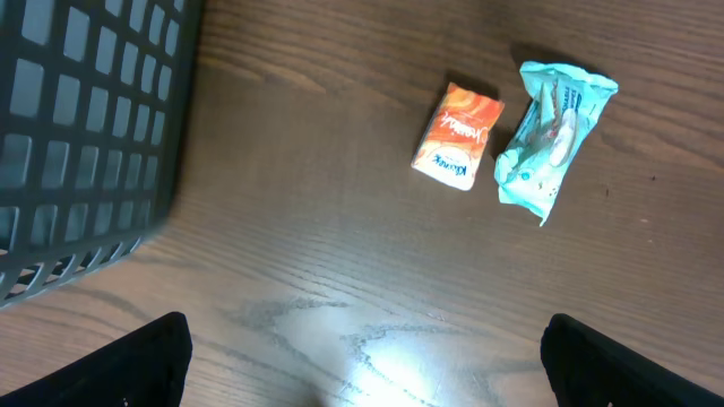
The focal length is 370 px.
### Estimate the distance between the camera and the surface at (395, 79). A rough figure will do.
Approximately 32 centimetres.

### hey which is further back, the surface at (155, 337) or the surface at (260, 29)
The surface at (260, 29).

### Tell me the distance from the viewpoint to the surface at (106, 198). A rough figure will do.
Approximately 24 centimetres.

### Does the surface at (321, 337) sit beyond the 17 centimetres mark from the camera? (yes/no)
Yes.

### Say the depth of the surface at (255, 269). A rough figure will do.
Approximately 34 centimetres.

